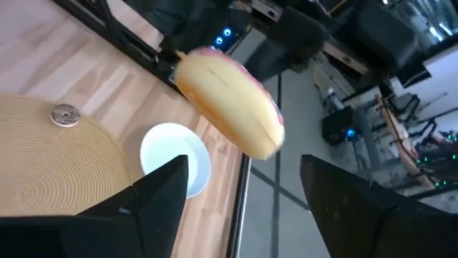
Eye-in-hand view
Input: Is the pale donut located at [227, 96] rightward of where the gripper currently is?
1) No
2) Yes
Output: 1
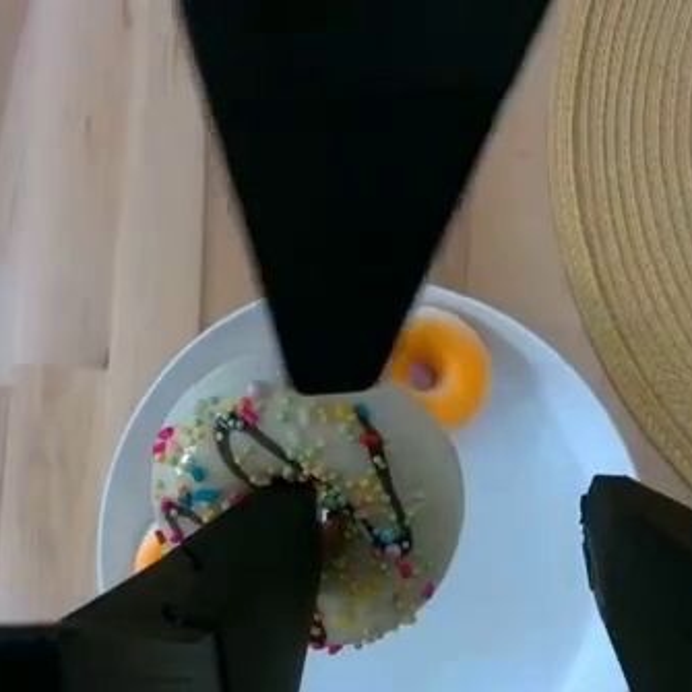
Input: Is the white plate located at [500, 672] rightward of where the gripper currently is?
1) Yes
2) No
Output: 1
